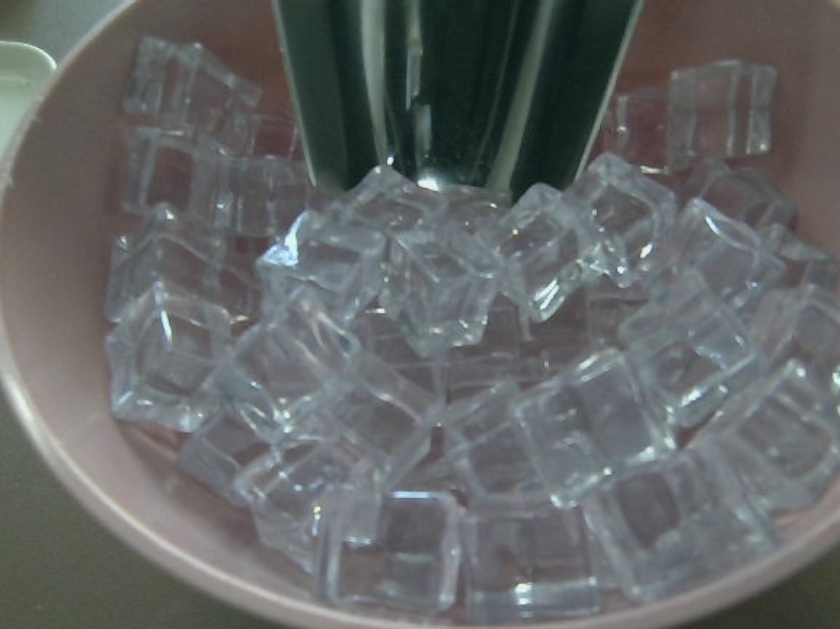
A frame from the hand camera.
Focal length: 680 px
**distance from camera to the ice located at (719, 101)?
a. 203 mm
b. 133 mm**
a.

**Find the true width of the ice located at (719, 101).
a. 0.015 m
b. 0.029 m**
b.

